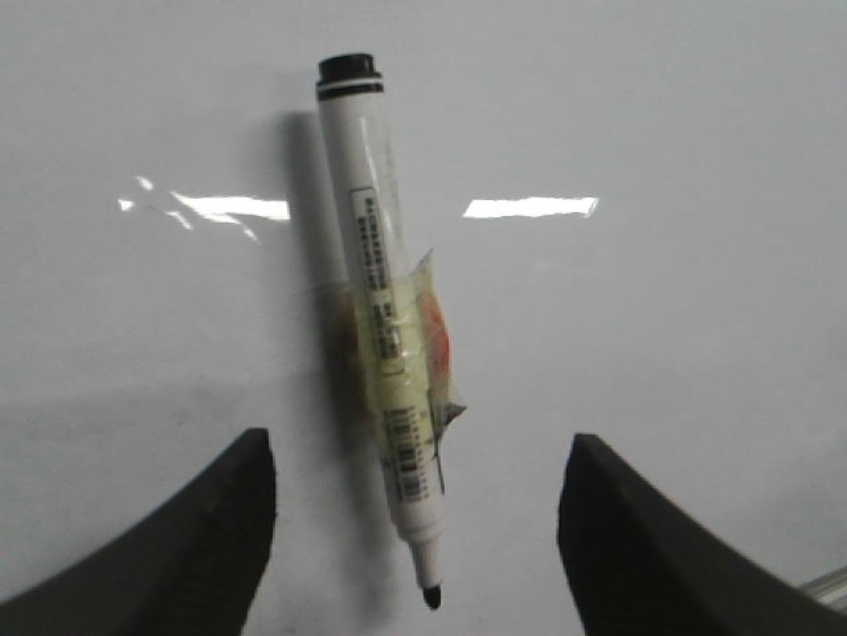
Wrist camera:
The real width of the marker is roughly 0.016 metres.
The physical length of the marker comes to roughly 0.141 metres.
